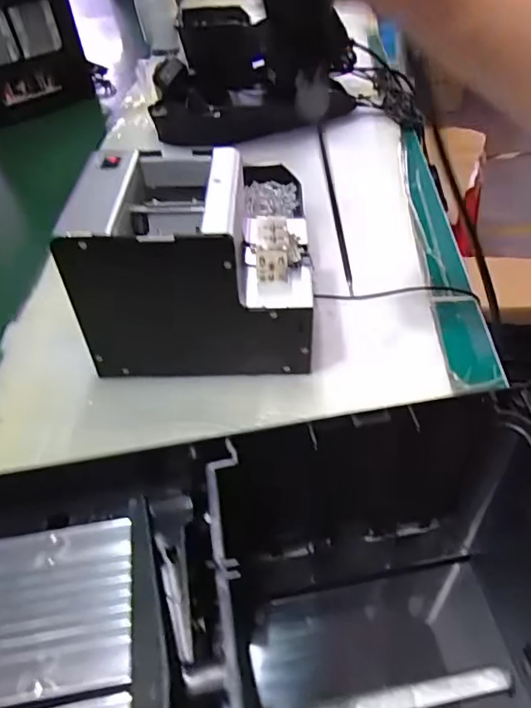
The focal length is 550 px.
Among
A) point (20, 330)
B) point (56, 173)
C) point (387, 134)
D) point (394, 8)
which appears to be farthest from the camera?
point (56, 173)

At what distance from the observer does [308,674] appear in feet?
0.975

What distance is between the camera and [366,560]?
0.335m

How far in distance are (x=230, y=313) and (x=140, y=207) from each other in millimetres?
106

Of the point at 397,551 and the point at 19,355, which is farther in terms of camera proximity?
the point at 19,355

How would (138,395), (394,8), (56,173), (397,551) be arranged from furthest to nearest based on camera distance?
(56,173)
(138,395)
(397,551)
(394,8)

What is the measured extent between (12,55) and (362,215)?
627 millimetres

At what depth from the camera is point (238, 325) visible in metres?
0.428

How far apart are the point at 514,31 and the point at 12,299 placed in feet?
3.189

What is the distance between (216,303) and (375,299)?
0.180 metres

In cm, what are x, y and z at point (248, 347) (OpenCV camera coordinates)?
(-1.4, -0.5, 44.4)

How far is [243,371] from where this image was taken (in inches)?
18.23

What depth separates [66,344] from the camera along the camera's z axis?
19.12 inches

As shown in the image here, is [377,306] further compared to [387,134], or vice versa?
[387,134]

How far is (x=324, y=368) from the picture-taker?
467 mm

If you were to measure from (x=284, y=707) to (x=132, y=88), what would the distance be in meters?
0.920

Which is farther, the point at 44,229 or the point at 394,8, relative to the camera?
the point at 44,229

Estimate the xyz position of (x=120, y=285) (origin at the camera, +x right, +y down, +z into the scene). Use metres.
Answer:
(-0.105, -0.050, 0.400)

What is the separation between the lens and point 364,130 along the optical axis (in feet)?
2.596

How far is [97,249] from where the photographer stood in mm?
377

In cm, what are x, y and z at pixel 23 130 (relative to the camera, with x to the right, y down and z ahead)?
(-42.0, -38.7, 97.3)

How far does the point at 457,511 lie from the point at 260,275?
0.754 feet

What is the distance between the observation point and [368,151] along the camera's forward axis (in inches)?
31.52
